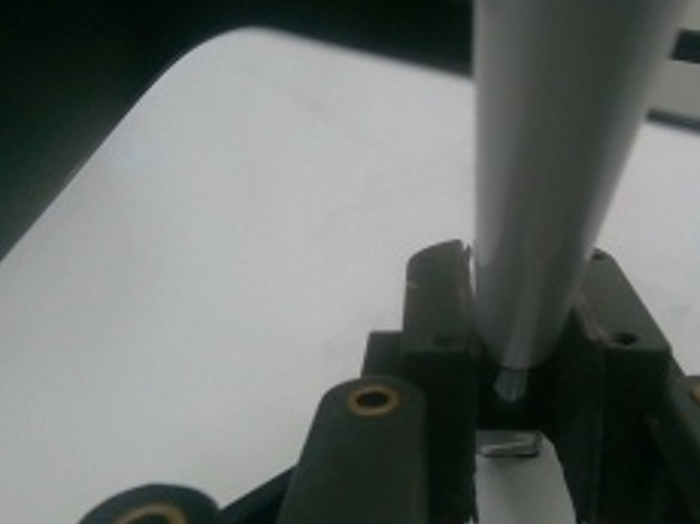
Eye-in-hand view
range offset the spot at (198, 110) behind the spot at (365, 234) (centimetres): 6.1
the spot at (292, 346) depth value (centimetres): 15.0
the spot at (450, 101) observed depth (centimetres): 16.5
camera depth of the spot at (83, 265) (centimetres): 20.3
